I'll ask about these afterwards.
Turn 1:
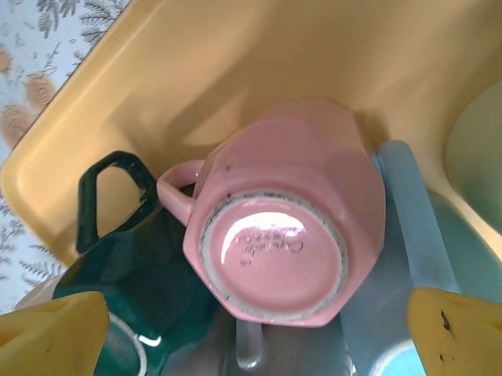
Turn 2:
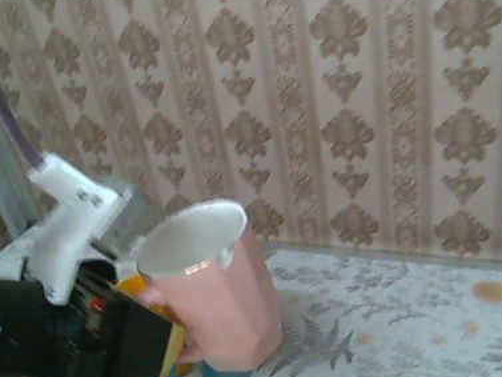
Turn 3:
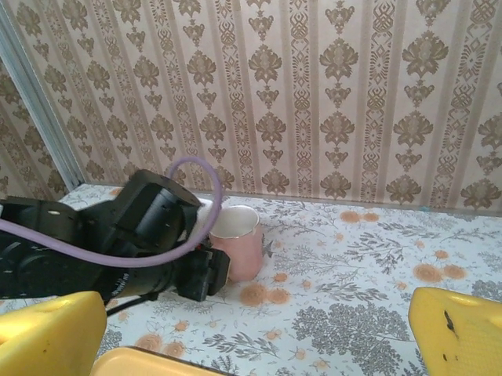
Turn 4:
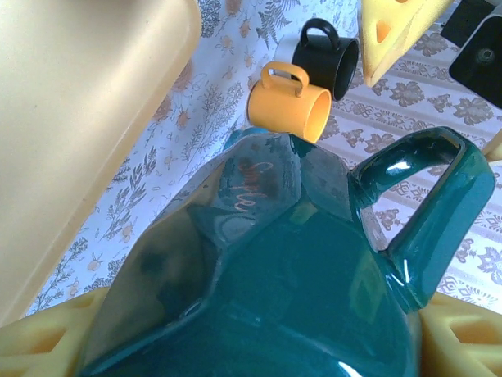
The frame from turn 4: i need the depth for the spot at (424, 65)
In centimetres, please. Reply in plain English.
Estimated at 71 cm.
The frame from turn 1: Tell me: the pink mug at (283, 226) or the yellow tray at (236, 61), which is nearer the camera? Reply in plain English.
the pink mug
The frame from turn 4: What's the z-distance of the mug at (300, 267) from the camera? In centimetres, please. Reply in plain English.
I'd estimate 6 cm.
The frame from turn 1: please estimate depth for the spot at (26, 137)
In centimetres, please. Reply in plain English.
Around 23 cm.
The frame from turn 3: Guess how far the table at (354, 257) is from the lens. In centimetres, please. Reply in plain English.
The table at (354, 257) sits about 53 cm away.
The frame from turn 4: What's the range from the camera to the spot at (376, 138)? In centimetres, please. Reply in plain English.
I'd say 69 cm.
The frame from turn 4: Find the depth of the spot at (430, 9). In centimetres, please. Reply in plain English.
Close to 11 cm.
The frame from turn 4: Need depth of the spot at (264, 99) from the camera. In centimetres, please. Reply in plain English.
Estimated at 43 cm.
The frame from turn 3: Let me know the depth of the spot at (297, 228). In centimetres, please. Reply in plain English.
62 cm.
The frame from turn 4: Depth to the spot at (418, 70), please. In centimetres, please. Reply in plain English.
I'd estimate 72 cm.
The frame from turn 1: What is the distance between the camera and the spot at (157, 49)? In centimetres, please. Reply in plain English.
It's 19 cm away.
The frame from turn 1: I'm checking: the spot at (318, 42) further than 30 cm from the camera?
no
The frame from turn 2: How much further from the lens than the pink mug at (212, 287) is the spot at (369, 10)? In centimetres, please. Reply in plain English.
Something like 25 cm.
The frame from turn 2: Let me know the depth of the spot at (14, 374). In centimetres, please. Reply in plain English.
The camera is 27 cm from the spot at (14, 374).
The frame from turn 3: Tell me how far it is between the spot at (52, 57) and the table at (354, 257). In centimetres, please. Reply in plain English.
Around 84 cm.
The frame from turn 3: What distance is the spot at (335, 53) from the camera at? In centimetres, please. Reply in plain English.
That's 56 cm.
